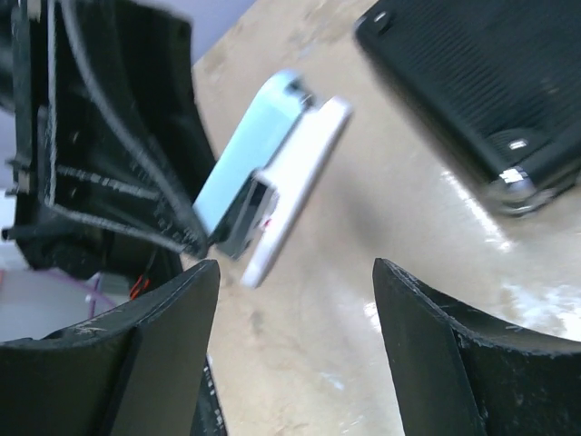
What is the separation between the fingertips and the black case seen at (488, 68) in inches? Roughly 7 inches.
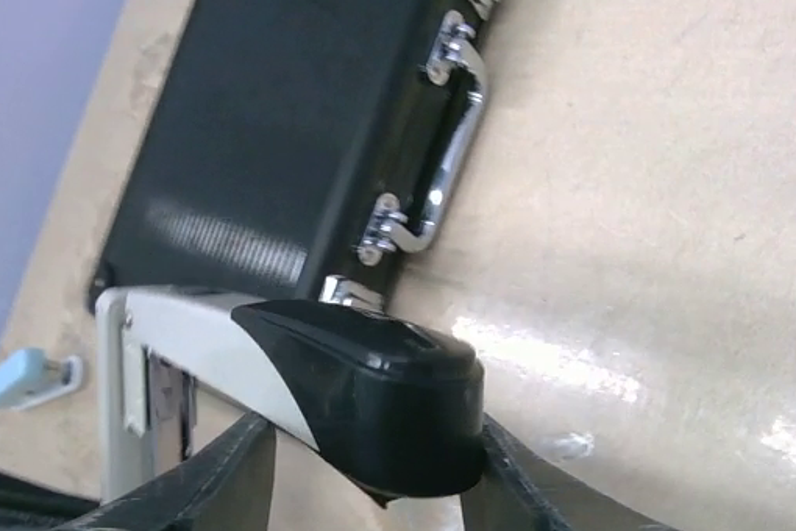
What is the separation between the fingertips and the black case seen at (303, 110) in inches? Roughly 9 inches.
